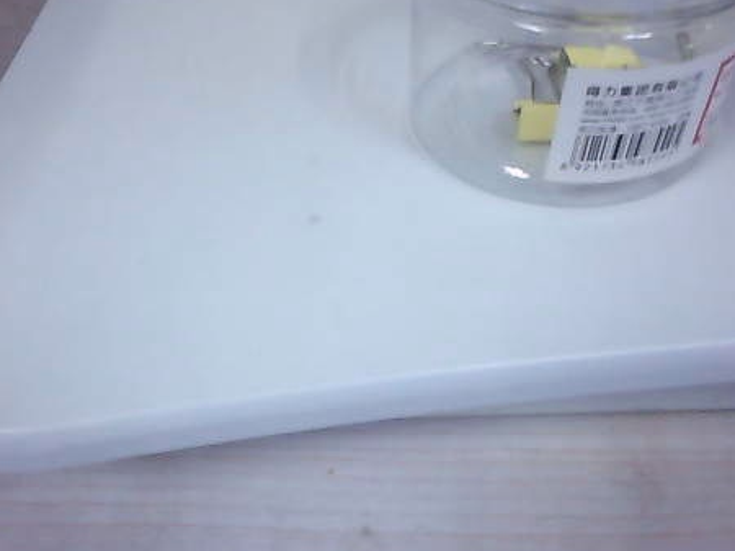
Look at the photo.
1. Looking at this photo, is the surface at (229,250) farther from the camera than the surface at (159,389)? True or false?
True
2. Could you work out the distance between the surface at (159,389) and the surface at (476,141)?
~11.6cm
3. So which is further, the surface at (626,10) or the surface at (476,141)?
The surface at (476,141)
4. How far into the scene is the surface at (596,159), counting from the camera?
~21.2cm
5. distance camera the surface at (95,417)
~17.5cm
6. The surface at (425,393) — depth?
~18.4cm
7. How far is the surface at (596,159) located from the surface at (425,393)?
~8.5cm
8. What is the direct line distance between the surface at (626,10) and the surface at (229,250)?
~12.1cm
